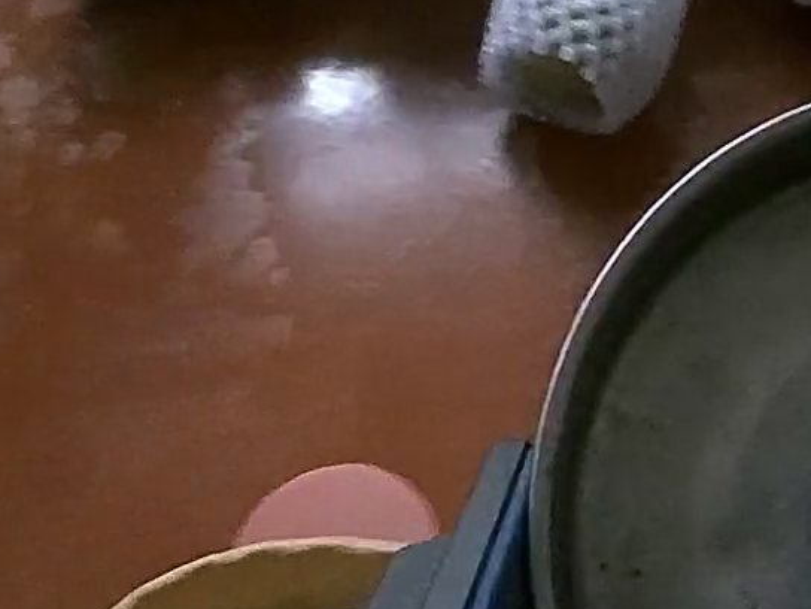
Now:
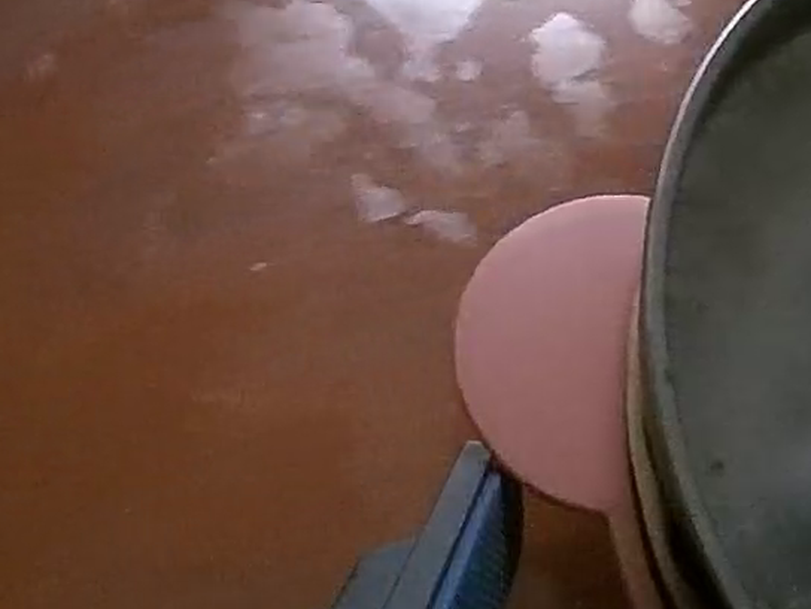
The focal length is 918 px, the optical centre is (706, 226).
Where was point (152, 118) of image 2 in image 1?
out of view
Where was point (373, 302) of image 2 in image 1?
out of view
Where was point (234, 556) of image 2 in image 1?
out of view
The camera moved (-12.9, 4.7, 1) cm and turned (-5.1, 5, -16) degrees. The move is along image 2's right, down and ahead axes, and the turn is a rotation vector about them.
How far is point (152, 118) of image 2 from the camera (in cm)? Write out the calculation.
Match in image 1: out of view, so can't triangulate
Depth ≈ 15.3 cm
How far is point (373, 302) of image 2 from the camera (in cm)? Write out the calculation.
Match in image 1: out of view, so can't triangulate
Depth ≈ 14.9 cm
